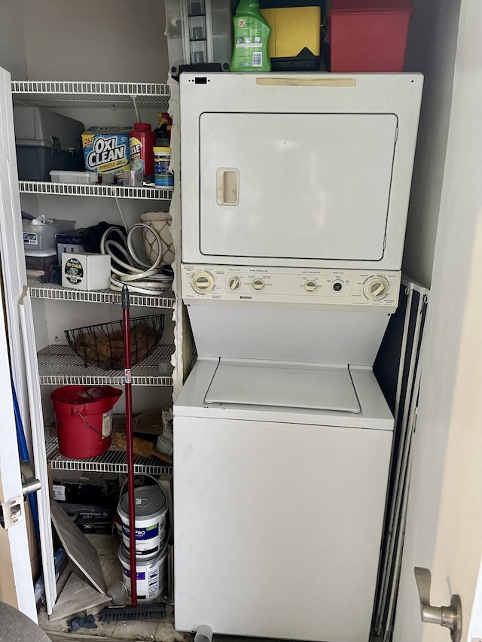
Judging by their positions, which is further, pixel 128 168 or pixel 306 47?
pixel 128 168

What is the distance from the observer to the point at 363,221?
152cm

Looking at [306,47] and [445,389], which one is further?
[306,47]

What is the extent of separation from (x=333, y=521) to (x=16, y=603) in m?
0.97

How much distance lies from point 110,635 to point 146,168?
5.84 ft

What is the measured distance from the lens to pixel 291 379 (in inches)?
68.0

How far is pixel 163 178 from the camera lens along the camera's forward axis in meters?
1.70

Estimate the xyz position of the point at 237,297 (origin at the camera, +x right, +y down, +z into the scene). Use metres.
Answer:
(-0.01, -0.08, 1.61)

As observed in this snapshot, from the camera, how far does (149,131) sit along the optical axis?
1779 mm

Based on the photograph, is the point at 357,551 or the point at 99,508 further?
the point at 99,508

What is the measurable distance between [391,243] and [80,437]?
1.45 m

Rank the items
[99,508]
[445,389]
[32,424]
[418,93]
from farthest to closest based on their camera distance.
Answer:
[99,508] → [32,424] → [418,93] → [445,389]

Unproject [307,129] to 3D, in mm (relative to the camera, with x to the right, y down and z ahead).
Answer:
(210, -605, 1470)

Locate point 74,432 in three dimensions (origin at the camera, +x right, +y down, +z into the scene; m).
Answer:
(-0.69, 0.47, 1.95)

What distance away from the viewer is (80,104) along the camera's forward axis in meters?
2.02

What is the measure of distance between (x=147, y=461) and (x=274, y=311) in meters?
0.90

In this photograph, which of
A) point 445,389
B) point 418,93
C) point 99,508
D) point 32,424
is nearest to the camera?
point 445,389

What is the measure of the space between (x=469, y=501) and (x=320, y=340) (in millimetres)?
1156

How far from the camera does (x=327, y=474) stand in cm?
154

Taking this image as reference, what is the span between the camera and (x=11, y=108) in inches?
62.1

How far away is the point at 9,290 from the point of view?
1.54 m

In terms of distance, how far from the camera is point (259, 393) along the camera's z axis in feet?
5.29

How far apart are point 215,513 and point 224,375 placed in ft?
1.58
